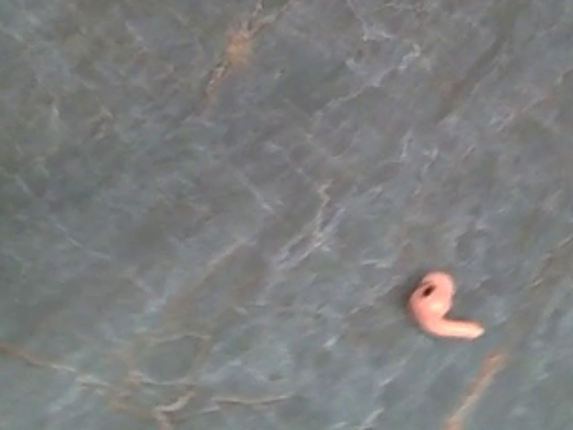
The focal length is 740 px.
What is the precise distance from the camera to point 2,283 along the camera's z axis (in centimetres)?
26.3

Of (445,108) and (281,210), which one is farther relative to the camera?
(445,108)

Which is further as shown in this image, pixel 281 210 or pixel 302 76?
pixel 302 76

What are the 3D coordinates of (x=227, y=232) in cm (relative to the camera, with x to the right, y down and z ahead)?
(-2.3, 0.7, 28.9)

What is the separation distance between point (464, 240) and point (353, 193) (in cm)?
5.2

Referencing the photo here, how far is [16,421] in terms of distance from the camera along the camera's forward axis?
0.250 meters

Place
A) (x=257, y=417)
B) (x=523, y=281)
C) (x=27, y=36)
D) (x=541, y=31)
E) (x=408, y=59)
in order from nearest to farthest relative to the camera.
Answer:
(x=257, y=417) → (x=27, y=36) → (x=523, y=281) → (x=408, y=59) → (x=541, y=31)

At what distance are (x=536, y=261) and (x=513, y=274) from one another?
1.4 cm

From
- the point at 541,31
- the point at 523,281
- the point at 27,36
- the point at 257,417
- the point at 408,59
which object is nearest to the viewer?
the point at 257,417

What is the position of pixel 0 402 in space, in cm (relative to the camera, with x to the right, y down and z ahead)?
(-9.4, 6.1, 25.1)

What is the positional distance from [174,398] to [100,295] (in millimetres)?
45

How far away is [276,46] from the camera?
12.66 inches

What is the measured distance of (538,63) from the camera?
0.358 meters

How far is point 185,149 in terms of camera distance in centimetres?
29.5

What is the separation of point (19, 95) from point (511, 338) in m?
0.219

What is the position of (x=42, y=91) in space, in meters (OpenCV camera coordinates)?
(-0.095, -0.048, 0.288)

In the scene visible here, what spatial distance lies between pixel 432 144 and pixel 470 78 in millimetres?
43

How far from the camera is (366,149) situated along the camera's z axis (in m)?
0.317

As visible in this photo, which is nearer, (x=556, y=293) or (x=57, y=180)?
(x=57, y=180)

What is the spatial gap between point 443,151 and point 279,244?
89mm

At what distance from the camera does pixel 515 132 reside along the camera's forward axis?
13.40 inches

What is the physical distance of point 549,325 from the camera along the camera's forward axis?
0.313 m

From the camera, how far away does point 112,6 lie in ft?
1.008
